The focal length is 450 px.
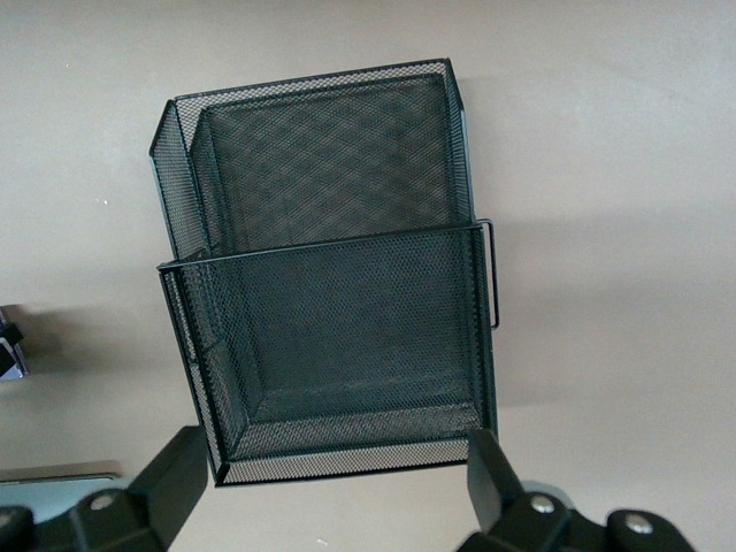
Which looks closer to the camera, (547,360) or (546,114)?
(546,114)

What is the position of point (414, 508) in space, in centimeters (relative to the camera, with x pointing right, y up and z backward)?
(5.5, -29.1, -55.7)

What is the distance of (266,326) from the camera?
0.503 meters

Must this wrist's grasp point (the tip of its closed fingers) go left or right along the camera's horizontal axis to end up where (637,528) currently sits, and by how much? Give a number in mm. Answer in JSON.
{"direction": "right", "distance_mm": 68}

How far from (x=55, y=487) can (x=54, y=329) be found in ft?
0.689

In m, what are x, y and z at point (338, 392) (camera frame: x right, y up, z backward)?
(-0.037, -0.133, -0.514)

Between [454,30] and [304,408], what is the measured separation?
422 mm

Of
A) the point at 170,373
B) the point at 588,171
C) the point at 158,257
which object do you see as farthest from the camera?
the point at 170,373

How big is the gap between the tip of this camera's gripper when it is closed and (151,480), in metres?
0.067

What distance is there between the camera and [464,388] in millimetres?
494

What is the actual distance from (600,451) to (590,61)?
1.438 ft

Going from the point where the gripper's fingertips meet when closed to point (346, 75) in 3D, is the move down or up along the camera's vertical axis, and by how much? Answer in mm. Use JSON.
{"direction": "up", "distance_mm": 232}

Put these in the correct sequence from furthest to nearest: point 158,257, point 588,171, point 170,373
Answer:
point 170,373, point 158,257, point 588,171

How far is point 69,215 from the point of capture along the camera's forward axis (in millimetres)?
481

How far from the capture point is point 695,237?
1.542 feet

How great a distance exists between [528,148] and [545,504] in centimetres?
41.4

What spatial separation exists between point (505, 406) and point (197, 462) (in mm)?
446

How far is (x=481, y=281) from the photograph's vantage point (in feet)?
1.145

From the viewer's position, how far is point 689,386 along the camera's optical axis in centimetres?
51.0

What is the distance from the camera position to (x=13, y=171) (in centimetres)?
47.1

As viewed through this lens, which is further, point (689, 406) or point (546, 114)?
point (689, 406)

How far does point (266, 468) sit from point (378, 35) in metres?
0.419

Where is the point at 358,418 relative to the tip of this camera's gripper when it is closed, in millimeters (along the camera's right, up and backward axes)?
(-2, -83, -289)

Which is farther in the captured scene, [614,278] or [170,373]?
[170,373]

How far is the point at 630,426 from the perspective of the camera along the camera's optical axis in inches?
20.64

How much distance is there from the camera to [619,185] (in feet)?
1.508

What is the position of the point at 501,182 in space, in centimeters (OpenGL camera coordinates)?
(13.6, 9.9, -46.2)
